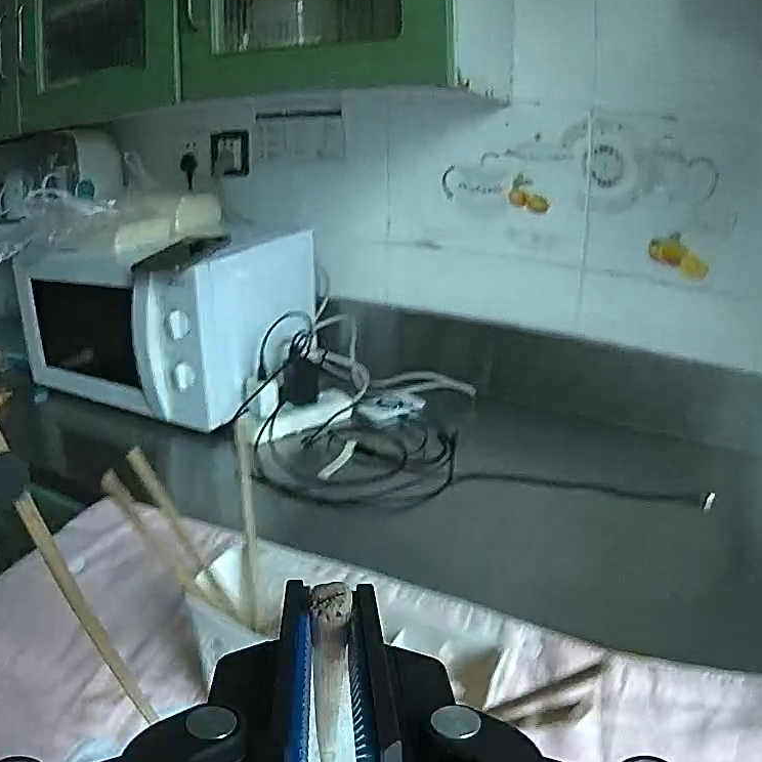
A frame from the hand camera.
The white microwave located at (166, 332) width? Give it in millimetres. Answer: 256 millimetres
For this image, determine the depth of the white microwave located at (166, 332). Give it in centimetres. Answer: 84.3 centimetres
